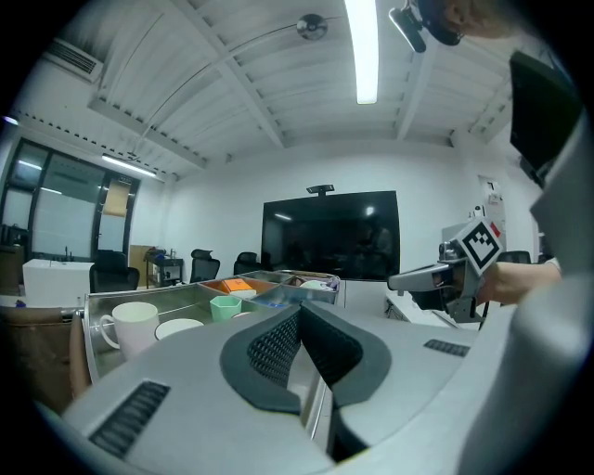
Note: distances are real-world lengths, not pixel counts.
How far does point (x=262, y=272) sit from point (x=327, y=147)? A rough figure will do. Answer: approximately 1.8 metres
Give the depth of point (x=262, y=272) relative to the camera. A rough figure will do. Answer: approximately 0.8 metres
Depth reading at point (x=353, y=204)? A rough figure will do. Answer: approximately 1.0 metres
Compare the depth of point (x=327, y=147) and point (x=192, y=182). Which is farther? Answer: point (x=192, y=182)
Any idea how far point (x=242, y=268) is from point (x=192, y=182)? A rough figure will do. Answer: approximately 2.3 metres
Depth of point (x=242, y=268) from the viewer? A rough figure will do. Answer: approximately 1.7 metres
